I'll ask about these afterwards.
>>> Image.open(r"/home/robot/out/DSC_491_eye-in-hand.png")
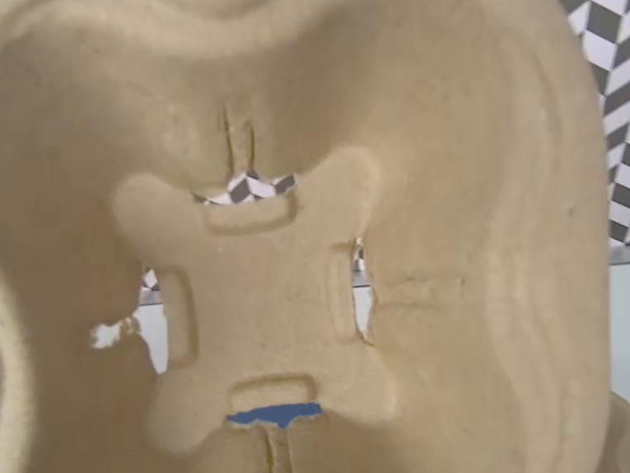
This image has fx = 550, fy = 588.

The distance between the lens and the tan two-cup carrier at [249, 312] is 12 cm.
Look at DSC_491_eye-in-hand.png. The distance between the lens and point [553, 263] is 10 cm.
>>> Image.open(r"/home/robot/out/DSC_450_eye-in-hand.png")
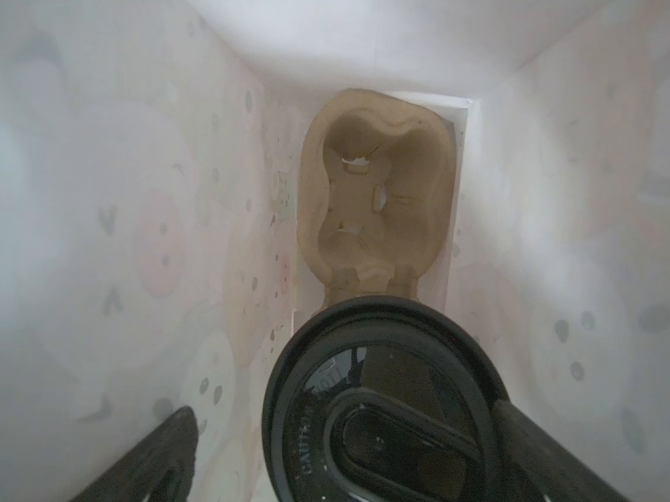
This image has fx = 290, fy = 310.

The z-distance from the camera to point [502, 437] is 9 cm.
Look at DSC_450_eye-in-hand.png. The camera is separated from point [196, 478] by 12 cm.
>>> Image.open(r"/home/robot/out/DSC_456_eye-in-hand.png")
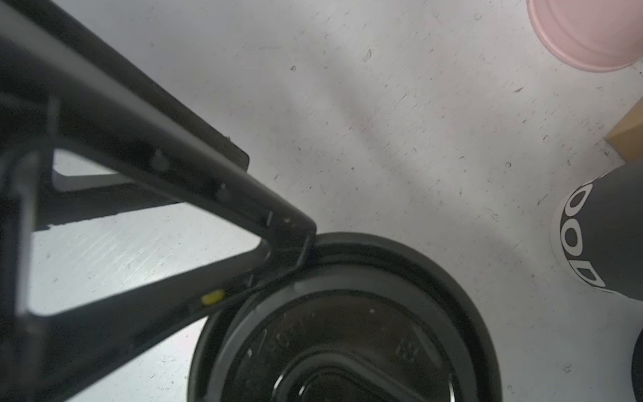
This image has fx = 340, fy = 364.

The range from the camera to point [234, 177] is 8 cm.
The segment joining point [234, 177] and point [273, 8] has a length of 18 cm.
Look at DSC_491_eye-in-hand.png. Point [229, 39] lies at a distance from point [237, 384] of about 7 cm.
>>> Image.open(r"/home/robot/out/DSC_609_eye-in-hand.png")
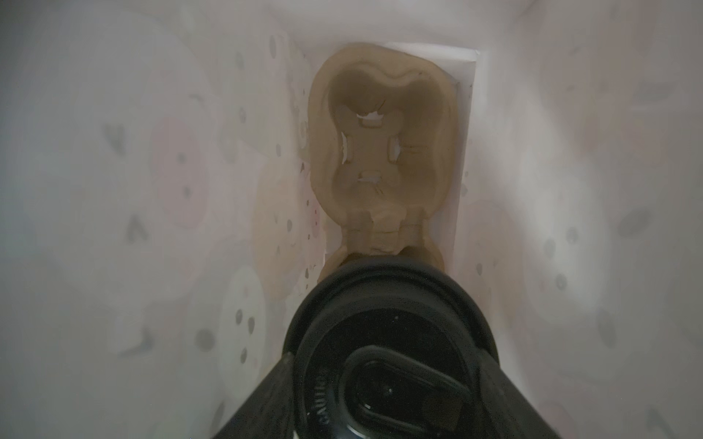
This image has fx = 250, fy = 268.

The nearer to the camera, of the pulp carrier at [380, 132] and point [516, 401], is point [516, 401].
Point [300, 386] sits 8 cm from the camera.
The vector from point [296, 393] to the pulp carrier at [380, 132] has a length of 18 cm.
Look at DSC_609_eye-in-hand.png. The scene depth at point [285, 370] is 8 cm.
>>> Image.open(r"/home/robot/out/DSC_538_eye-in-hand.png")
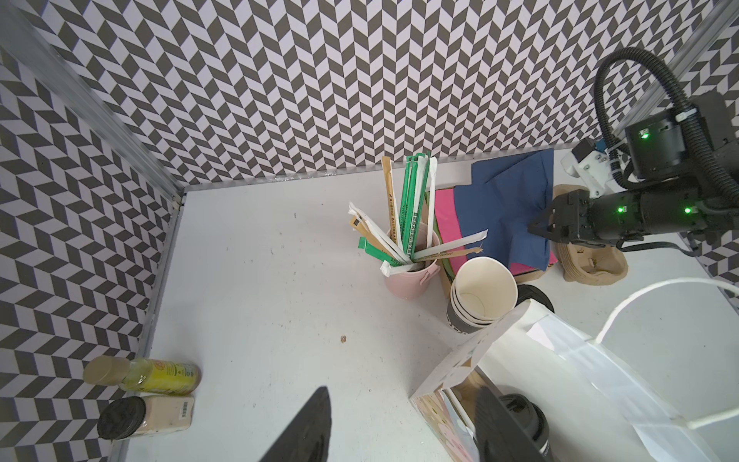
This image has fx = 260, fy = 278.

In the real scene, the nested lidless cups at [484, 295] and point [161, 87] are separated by 64 cm, point to point.
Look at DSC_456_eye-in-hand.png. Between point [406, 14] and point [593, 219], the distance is 16 cm.
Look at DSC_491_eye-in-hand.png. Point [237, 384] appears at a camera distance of 12 cm.
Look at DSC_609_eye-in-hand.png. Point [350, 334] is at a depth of 8 cm.
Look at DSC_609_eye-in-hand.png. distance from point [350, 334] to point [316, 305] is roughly 2 cm
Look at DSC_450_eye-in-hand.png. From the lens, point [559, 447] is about 7 cm away.
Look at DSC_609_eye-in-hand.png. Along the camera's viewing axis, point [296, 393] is 8 cm out.
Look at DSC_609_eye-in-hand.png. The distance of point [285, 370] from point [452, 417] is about 6 cm.
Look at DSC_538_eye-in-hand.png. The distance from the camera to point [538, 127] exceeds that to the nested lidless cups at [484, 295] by 26 cm.
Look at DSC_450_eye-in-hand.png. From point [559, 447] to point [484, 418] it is 2 cm.
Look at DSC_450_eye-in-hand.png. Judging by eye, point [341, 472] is 9 cm from the camera.
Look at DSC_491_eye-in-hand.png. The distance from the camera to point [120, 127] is 10 cm.
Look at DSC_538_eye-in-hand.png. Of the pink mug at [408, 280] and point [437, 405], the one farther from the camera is the pink mug at [408, 280].
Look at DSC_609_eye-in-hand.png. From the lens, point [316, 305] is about 10 cm away.
